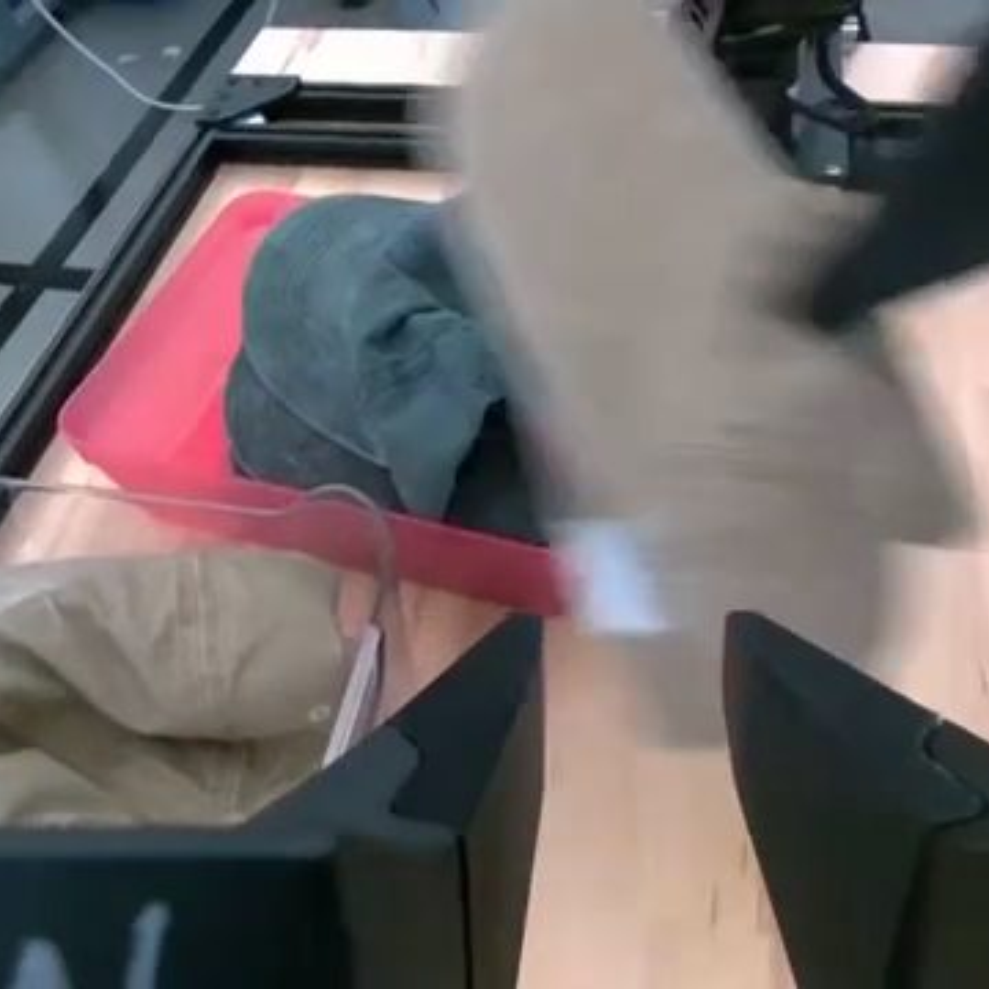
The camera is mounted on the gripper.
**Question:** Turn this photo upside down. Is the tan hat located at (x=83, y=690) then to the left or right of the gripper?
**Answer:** right

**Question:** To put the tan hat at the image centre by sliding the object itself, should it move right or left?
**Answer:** right

